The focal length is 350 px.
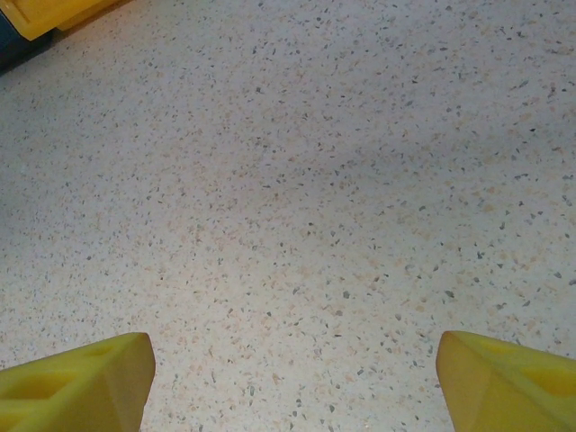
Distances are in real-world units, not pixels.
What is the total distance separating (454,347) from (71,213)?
303 mm

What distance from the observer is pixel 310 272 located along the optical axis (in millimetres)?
197

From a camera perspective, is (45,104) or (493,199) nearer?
(493,199)

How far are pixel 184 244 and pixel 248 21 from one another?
164mm

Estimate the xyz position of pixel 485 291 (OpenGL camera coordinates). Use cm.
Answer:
(9.0, -3.3, -16.1)

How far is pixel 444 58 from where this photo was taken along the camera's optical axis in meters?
0.188

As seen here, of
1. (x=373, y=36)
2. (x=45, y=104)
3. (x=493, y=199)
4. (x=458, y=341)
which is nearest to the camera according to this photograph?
(x=458, y=341)

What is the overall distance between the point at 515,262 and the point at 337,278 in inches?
3.30

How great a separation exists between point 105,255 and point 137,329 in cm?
6.5

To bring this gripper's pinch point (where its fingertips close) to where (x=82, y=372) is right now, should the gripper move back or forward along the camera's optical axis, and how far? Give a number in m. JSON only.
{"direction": "back", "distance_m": 0.024}

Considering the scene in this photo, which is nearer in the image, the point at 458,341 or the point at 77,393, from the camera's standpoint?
the point at 77,393

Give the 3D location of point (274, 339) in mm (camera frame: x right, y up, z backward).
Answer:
(-9, -68, -198)

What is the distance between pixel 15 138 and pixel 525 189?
42.8 centimetres

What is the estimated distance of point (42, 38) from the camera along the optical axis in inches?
13.65

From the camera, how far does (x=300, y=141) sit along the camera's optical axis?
0.215 meters

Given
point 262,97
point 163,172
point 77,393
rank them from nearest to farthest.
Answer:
point 77,393, point 262,97, point 163,172

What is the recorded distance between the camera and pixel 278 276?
0.204 metres

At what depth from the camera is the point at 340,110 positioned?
207mm

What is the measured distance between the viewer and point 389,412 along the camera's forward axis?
16.7cm

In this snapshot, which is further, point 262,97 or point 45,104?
point 45,104

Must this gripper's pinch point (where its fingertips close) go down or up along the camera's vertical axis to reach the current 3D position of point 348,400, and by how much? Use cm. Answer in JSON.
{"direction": "down", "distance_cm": 5.6}

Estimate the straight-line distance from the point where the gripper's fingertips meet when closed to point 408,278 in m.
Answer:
0.101

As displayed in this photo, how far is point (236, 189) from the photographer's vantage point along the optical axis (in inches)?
8.94

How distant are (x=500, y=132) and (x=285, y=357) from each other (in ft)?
0.525

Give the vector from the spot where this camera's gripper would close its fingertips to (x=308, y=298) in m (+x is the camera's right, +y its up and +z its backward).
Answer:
(0.009, -0.009, -0.101)

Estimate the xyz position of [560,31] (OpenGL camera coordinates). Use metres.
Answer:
(0.130, 0.091, -0.168)

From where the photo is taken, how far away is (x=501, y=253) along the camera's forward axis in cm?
16.1
